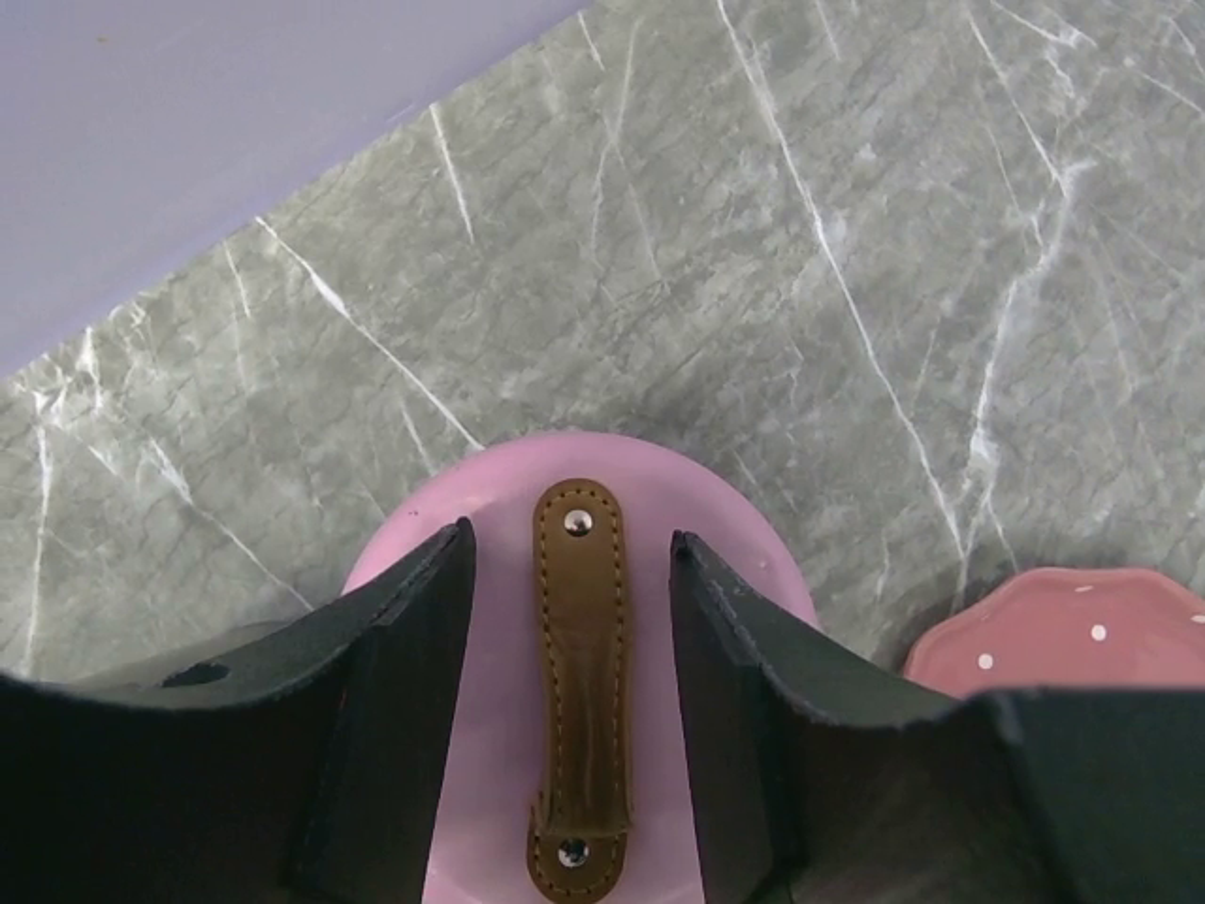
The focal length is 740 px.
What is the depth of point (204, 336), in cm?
31.4
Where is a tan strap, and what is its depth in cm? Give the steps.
Position in the image: (584, 805)
Edges: (545, 690), (628, 692)
Size in pixels = √((628 − 545)² + (692 − 690)²) = 83 px
True size ≈ 1.6 cm
Depth = focal length × true size / size in pixels = 740 × 1.6 / 83 = 14.3 cm
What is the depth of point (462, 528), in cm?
14.1
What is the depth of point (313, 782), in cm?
7.0
